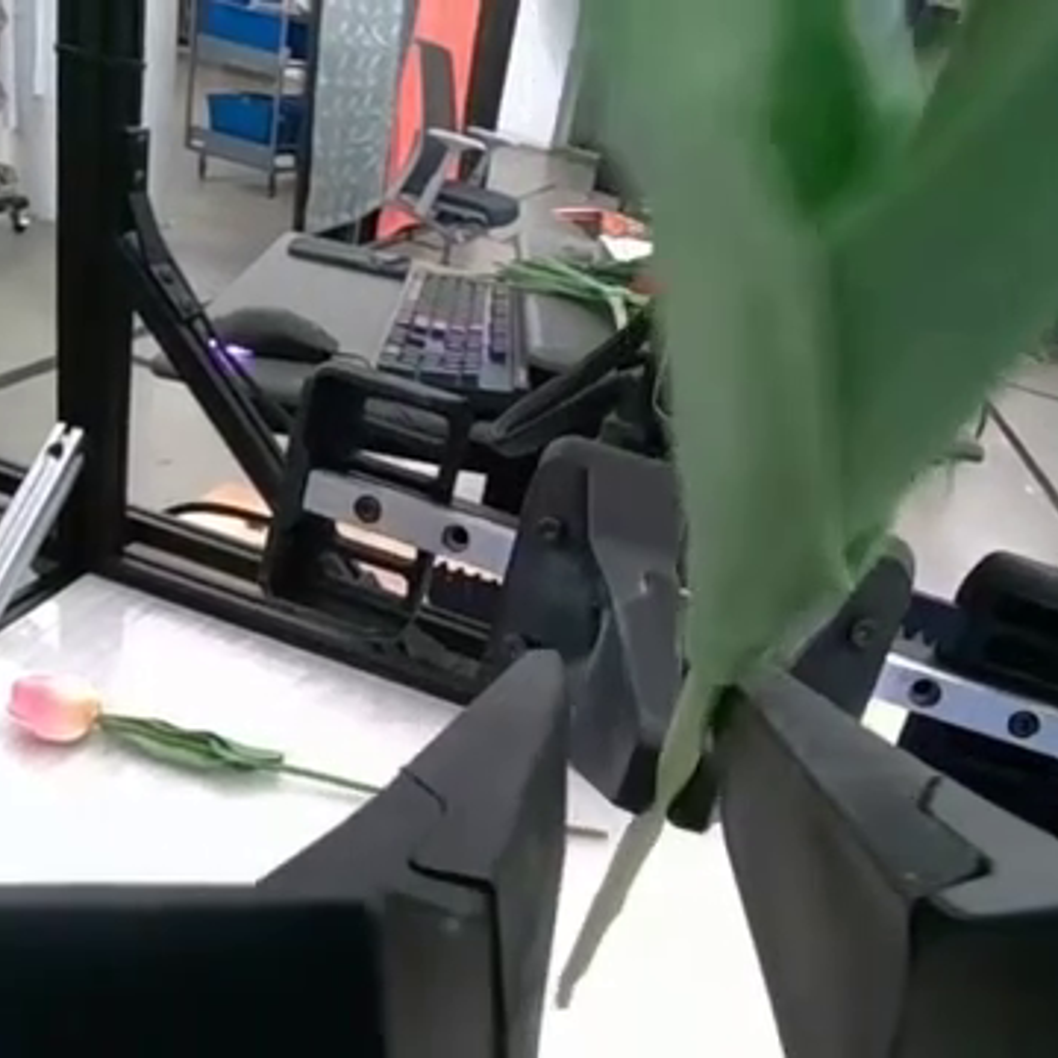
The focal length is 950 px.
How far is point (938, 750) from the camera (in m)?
0.205
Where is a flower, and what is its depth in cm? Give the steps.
Position in the image: (51, 700)
Endpoints: (7, 709), (98, 709)
Size in pixels = 98 - 7 = 91 px
True size: about 4.6 cm
Depth = focal length * true size / size in pixels = 950 * 4.6 / 91 = 48.0 cm
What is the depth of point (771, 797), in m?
0.083
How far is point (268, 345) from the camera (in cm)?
92.0
